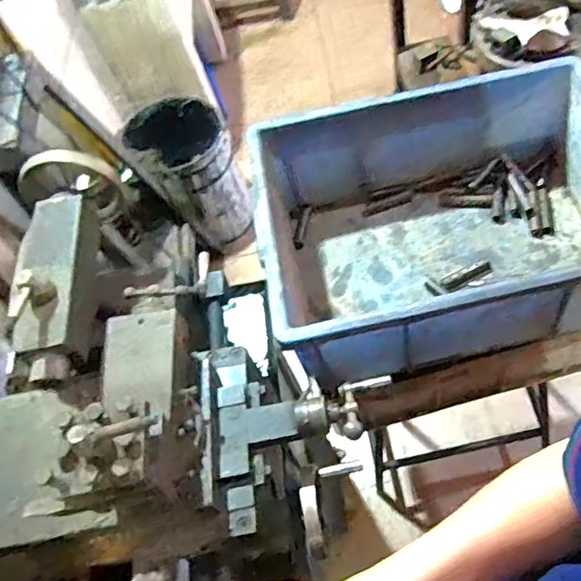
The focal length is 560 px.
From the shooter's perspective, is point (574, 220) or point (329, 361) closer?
point (329, 361)

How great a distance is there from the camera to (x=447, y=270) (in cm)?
79.2

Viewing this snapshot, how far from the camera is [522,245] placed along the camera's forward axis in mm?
775

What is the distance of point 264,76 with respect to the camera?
7.402 feet

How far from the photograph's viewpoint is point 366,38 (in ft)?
7.547

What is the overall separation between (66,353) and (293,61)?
6.591 feet

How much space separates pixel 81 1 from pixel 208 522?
5.136 ft

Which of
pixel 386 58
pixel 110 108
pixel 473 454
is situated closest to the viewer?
pixel 473 454

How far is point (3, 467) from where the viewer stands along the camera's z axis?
0.588 metres

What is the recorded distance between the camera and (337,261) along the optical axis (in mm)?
856

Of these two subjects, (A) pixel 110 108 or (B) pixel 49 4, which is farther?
(A) pixel 110 108

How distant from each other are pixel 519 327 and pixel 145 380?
446 millimetres

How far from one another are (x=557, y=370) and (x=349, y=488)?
73.7 centimetres

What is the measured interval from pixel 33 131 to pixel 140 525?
823 millimetres

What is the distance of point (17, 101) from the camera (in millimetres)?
1130

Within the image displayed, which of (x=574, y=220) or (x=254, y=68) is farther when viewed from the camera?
(x=254, y=68)

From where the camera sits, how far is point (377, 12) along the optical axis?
7.898 feet

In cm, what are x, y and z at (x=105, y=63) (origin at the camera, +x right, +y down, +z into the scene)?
(-50.8, -65.1, 179.6)

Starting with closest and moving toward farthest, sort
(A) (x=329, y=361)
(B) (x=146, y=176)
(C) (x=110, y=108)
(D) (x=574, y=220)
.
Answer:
1. (A) (x=329, y=361)
2. (D) (x=574, y=220)
3. (B) (x=146, y=176)
4. (C) (x=110, y=108)

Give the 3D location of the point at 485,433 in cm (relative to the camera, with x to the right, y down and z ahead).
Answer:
(52.0, 38.0, 140.2)

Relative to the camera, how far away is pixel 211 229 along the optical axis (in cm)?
181.9

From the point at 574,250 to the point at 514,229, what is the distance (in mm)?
93

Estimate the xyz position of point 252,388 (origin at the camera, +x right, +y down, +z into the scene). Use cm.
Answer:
(-3.4, 10.4, 60.2)
